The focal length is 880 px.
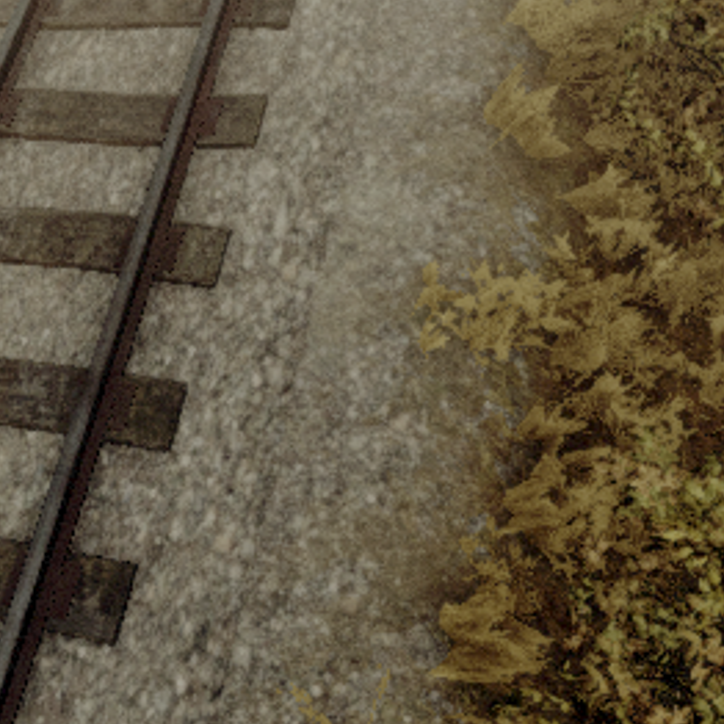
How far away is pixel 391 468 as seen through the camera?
4.86 meters

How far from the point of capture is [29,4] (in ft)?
20.3

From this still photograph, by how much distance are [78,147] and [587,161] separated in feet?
11.3

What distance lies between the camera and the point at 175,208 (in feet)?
18.1

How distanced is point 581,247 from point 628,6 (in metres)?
1.81

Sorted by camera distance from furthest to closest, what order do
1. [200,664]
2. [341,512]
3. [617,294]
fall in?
[617,294] > [341,512] > [200,664]

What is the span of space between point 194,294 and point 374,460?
4.83ft

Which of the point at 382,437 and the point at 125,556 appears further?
the point at 382,437

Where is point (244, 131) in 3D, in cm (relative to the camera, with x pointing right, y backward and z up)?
(-79, -565, 151)

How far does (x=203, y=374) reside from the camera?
5033mm

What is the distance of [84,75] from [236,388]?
2799 millimetres

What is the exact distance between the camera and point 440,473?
15.9 feet

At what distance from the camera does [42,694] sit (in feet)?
14.4

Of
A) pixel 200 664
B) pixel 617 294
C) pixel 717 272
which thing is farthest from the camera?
pixel 617 294

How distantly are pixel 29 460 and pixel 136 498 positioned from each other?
73 centimetres

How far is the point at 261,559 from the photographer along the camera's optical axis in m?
4.71

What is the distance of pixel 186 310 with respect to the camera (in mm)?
5216

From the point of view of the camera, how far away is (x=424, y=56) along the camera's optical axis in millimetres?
5988

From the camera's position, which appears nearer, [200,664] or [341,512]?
[200,664]

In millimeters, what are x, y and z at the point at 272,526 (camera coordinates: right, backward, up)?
(-509, -4785, -877)

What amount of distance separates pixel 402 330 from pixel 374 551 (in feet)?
4.19

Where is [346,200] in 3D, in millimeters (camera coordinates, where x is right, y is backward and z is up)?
(-124, -5591, 1032)

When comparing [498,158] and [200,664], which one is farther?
[498,158]
